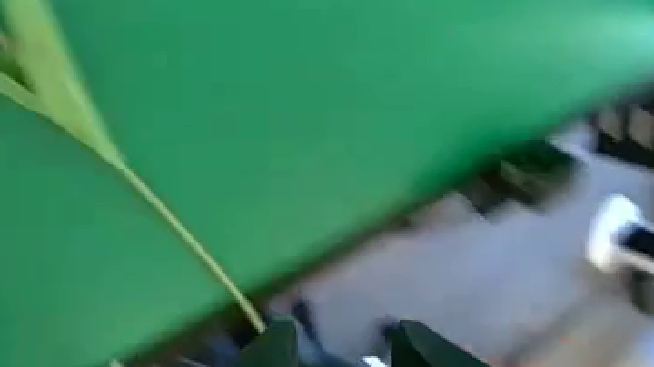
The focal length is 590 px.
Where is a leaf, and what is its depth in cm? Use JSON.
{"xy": [40, 46], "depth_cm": 24.0}
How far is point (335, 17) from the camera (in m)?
0.314
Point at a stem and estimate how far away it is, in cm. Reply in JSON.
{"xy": [133, 178], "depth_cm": 29.2}
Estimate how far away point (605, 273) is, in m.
2.636
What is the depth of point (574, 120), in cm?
47.9
